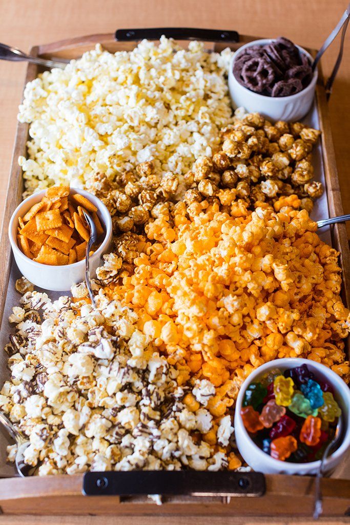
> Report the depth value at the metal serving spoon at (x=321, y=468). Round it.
63 cm
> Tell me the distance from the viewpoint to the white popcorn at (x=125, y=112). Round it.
86 cm
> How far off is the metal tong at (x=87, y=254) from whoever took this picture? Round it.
76 cm
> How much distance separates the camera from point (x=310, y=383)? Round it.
66 cm
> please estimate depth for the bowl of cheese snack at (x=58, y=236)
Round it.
76 cm
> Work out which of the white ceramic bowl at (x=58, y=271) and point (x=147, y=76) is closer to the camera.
the white ceramic bowl at (x=58, y=271)
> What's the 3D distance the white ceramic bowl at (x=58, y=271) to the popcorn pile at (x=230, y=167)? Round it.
24 cm
